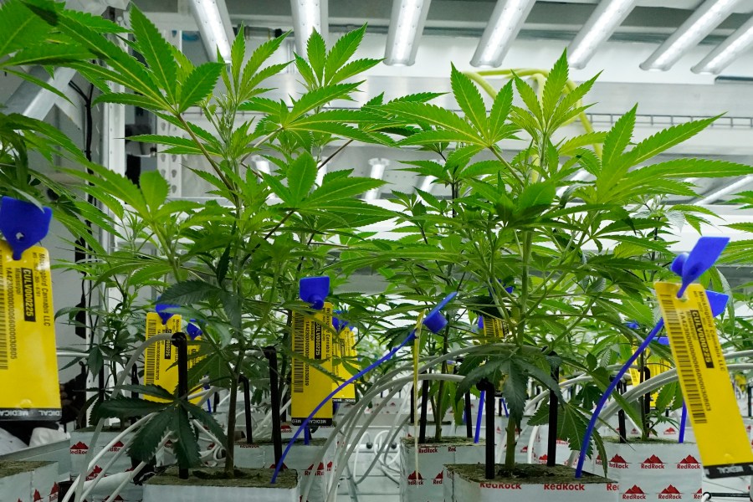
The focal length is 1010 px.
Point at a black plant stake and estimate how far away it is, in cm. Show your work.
Position in the image: (182, 381)
Opposite edges: (179, 332), (186, 478)
Apparent span = √((186 − 179)² + (478 − 332)²) = 146 px
Real span ≈ 13.8 cm
Distance = focal length × real span ÷ apparent span = 1010 × 13.8 ÷ 146 = 95.5 cm
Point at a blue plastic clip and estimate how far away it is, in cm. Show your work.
Position in the image: (698, 259)
Opposite edges: (677, 293), (728, 237)
Apparent span = √((728 − 677)² + (293 − 237)²) = 76 px
Real span ≈ 5.9 cm
Distance = focal length × real span ÷ apparent span = 1010 × 5.9 ÷ 76 = 78.4 cm
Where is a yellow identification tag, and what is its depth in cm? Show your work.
Position in the image: (309, 374)
Opposite edges: (309, 422), (325, 302)
Apparent span = √((325 − 309)² + (422 − 302)²) = 121 px
Real span ≈ 13.0 cm
Distance = focal length × real span ÷ apparent span = 1010 × 13.0 ÷ 121 = 108.5 cm
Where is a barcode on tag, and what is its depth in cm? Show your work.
Position in the image: (683, 361)
Opposite edges: (665, 295), (702, 422)
Apparent span = √((702 − 665)² + (422 − 295)²) = 132 px
Real span ≈ 10.3 cm
Distance = focal length × real span ÷ apparent span = 1010 × 10.3 ÷ 132 = 78.8 cm
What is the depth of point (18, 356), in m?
0.769
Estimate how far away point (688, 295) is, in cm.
81.0
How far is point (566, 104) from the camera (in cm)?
102.8
